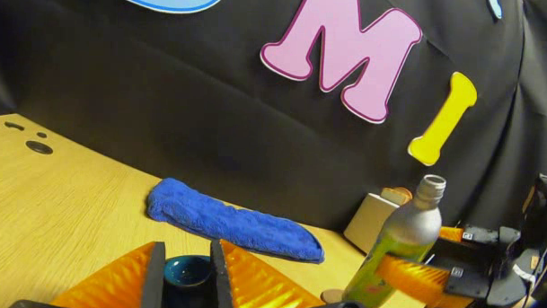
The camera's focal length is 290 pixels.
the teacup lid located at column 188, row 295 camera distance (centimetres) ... 10.8
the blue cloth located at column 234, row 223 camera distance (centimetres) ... 46.9
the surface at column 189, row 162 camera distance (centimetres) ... 58.2
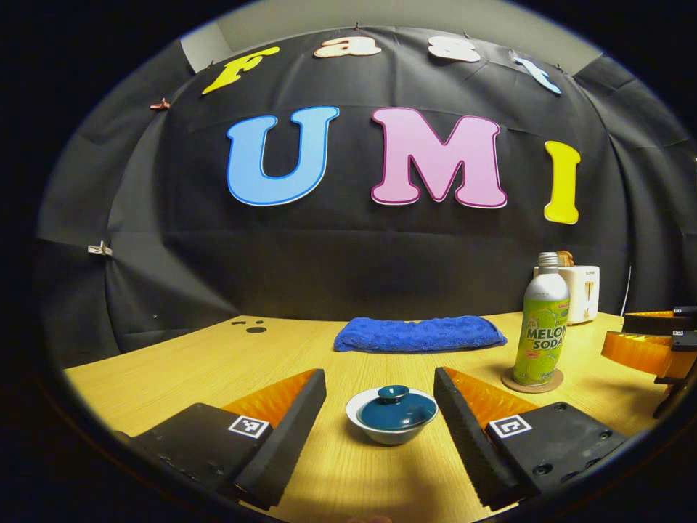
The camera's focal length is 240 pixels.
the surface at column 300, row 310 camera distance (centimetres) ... 62.0
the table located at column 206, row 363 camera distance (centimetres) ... 30.9
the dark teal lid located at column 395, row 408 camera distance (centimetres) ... 13.7
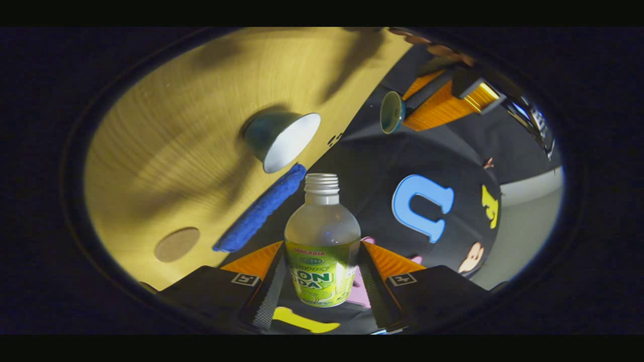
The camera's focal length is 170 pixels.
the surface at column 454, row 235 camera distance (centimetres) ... 47.3
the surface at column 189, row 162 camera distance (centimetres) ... 10.9
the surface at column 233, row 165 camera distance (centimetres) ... 18.7
